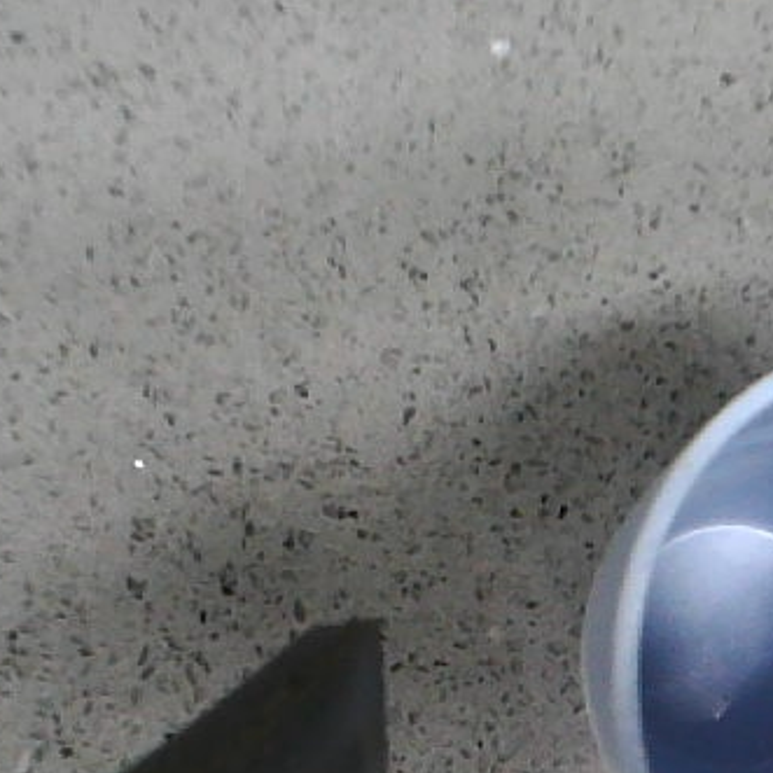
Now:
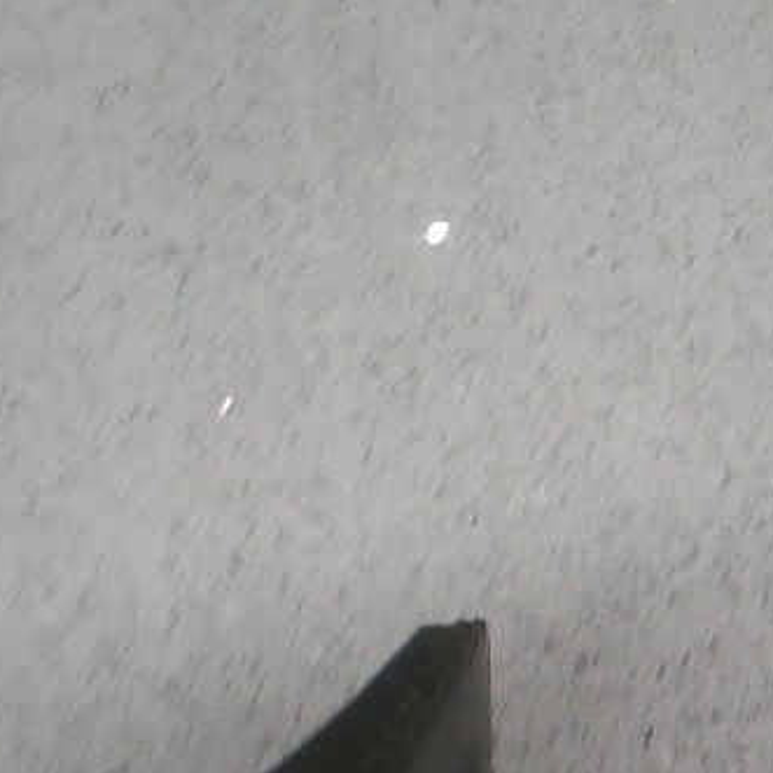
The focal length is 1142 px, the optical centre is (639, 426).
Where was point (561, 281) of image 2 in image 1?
[682, 130]
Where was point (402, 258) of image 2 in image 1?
[449, 90]
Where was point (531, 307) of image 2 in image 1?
[638, 172]
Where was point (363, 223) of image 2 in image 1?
[387, 29]
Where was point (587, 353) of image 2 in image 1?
[719, 248]
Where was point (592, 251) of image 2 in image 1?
[726, 79]
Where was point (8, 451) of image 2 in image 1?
out of view
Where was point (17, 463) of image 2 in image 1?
out of view
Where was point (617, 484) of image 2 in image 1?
hidden
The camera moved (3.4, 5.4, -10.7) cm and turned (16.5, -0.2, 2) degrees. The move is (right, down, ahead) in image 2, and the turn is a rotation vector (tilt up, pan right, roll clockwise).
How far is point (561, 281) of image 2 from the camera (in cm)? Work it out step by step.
In image 1: (682, 130)
Lens distortion: small
Corrected for the turn = (682, 130) rotated by (-16.5, 0.2, -2) degrees = (680, 464)
Parallax in y = 464 - 281 = 183 px
Pixels from centre = 464 - 426 = 38 px
Depth = (focal length * move down - pixels from centre * move ahead) / parallax = (1142 * 5.4 - 38 * (-10.7)) / 183 = (6166.8 - (-406.6)) / 183 = 6573.4 / 183 = 35.9 cm
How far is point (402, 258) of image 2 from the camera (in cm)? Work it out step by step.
In image 1: (449, 90)
Lens distortion: small
Corrected for the turn = (449, 90) rotated by (-16.5, 0.2, -2) degrees = (455, 435)
Parallax in y = 435 - 258 = 177 px
Pixels from centre = 435 - 426 = 9 px
Depth = (focal length * move down - pixels from centre * move ahead) / parallax = (1142 * 5.4 - 9 * (-10.7)) / 177 = (6166.8 - (-96.3)) / 177 = 6263.1 / 177 = 35.4 cm
